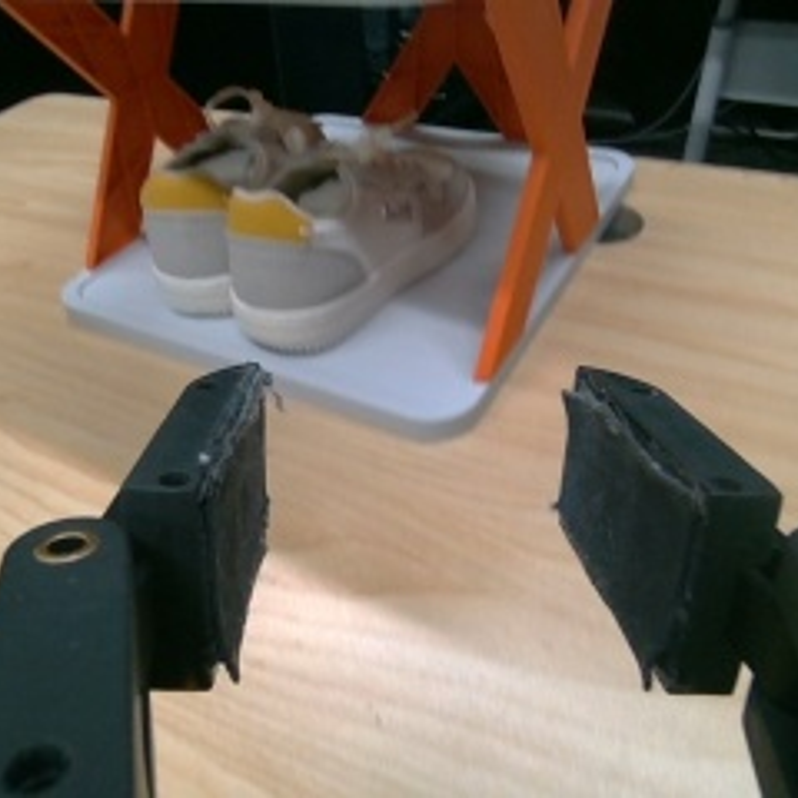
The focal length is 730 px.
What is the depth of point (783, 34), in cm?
133.0
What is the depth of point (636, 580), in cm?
8.4
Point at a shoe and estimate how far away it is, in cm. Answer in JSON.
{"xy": [254, 141], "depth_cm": 32.7}
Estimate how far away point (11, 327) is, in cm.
38.8
